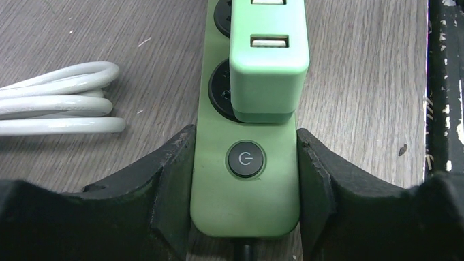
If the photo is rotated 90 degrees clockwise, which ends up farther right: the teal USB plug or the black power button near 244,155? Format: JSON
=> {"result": "the teal USB plug"}
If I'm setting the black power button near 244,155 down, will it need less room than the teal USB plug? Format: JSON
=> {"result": "yes"}
